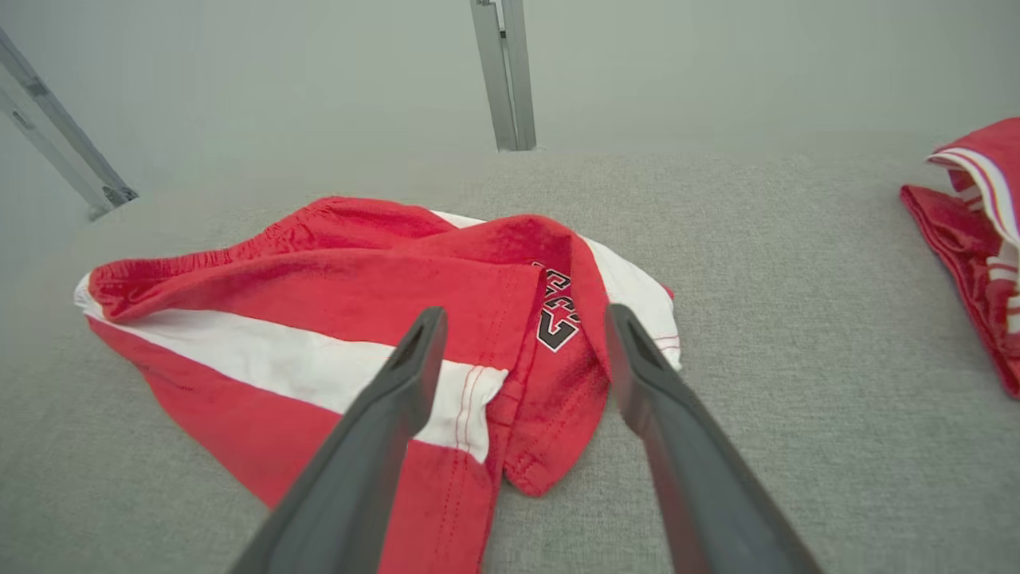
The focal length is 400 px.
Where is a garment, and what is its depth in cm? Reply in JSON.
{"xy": [256, 325], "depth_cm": 23.4}
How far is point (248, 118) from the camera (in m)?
0.79
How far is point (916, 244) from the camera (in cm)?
24.1
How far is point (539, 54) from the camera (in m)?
0.62
